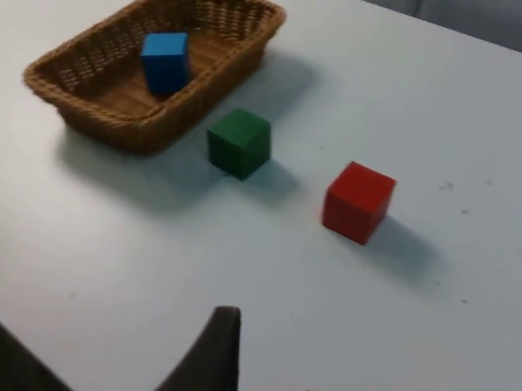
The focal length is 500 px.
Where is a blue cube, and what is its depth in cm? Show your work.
Pixel: (165, 63)
Edges: (163, 33), (167, 93)
Apparent span = √((167 - 163)² + (93 - 33)²) = 60 px
Real span ≈ 7.2 cm
Depth = focal length × real span / apparent span = 500 × 7.2 / 60 = 60.0 cm
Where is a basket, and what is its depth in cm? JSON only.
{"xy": [91, 77], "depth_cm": 64.0}
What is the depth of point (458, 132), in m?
0.591
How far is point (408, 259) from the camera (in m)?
0.474
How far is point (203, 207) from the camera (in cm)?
52.0
